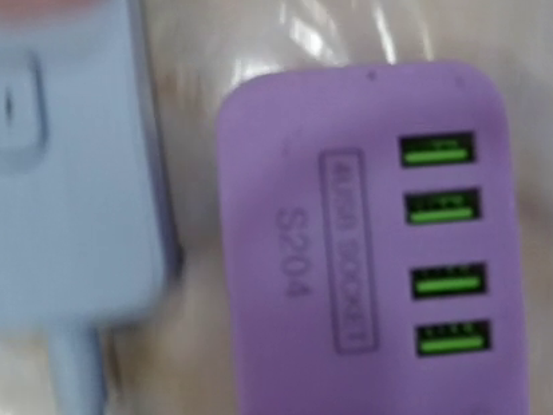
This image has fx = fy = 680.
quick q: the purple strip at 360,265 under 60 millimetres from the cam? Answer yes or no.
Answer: No
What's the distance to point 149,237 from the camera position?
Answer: 113 millimetres
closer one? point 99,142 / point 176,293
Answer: Point 99,142
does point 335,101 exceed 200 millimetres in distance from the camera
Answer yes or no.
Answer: No
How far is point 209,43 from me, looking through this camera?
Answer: 141 millimetres
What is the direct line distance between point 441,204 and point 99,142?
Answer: 57 millimetres
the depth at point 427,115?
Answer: 107 millimetres
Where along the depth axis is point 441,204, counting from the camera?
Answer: 108 millimetres
